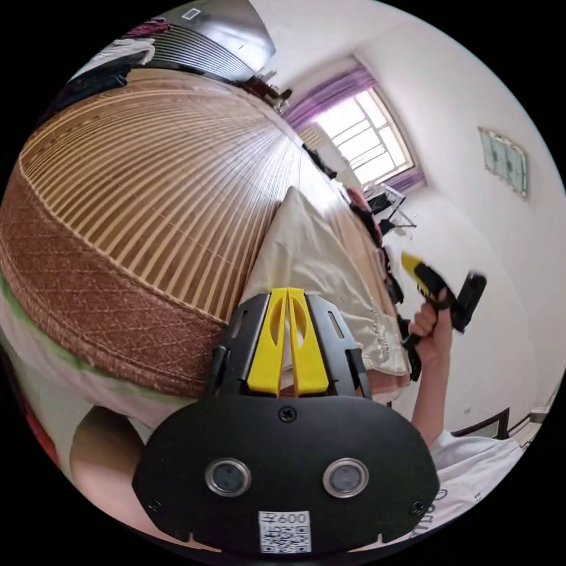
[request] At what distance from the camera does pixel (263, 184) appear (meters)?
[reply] 0.425 m.
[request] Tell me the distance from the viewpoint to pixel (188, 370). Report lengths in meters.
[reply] 0.147 m or so.
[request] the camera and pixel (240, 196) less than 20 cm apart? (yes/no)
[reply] no
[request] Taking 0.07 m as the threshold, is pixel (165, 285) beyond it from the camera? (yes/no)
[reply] yes
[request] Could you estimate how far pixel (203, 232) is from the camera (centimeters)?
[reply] It's about 22.3 cm away.
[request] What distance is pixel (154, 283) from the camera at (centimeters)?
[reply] That's 14.8 cm.
